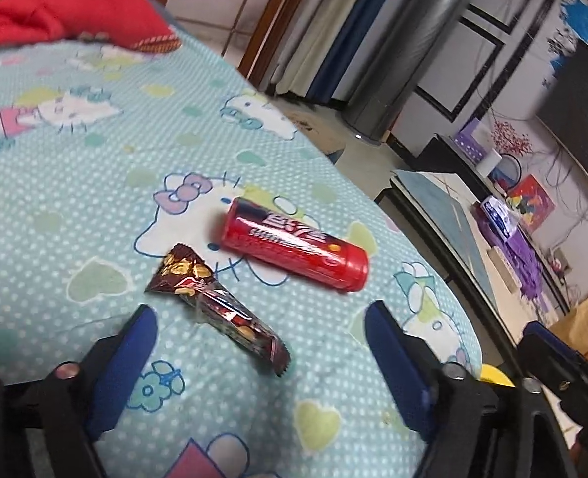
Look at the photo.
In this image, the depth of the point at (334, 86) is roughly 1988 mm.
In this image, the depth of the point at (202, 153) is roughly 229 mm.
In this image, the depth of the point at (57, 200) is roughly 136 mm.
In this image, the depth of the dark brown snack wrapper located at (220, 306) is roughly 138 mm.
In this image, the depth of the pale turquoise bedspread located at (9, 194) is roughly 118 mm.
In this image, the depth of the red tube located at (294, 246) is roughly 175 mm.
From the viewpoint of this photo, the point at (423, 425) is 64 mm away.
